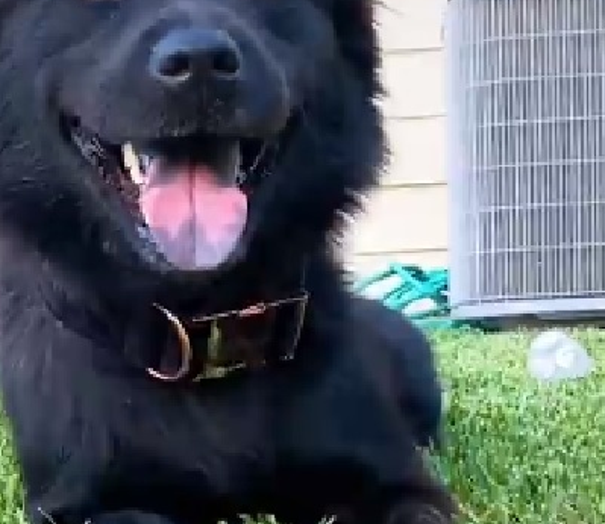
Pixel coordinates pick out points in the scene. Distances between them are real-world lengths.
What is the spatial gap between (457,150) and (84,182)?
303cm

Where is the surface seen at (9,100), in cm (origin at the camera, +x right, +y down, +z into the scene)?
(-41, -23, 186)

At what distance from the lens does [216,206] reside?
173 cm

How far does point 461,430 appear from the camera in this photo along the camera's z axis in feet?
8.20

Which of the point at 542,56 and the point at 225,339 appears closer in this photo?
the point at 225,339

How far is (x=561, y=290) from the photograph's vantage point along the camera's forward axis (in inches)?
180

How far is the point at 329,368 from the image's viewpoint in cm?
184

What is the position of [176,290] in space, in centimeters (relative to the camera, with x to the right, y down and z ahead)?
(-17, 4, 182)

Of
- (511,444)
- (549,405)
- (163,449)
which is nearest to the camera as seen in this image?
(163,449)

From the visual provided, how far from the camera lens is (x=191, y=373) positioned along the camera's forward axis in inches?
70.1

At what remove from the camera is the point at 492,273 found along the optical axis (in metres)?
4.64

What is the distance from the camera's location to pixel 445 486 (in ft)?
5.81

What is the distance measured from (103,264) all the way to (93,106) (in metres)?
0.25

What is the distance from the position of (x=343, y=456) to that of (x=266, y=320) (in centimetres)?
22

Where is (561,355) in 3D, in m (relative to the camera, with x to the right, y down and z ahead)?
(0.66, 0.24, 3.46)

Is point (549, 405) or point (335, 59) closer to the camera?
point (335, 59)

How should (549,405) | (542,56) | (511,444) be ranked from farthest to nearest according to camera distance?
1. (542,56)
2. (549,405)
3. (511,444)

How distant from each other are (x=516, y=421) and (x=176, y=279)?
38.5 inches

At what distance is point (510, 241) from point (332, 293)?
2.68 metres

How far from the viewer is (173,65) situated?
1618mm

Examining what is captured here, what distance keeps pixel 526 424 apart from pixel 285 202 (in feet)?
2.73

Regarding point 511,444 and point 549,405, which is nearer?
point 511,444

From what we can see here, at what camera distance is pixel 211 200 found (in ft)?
5.69
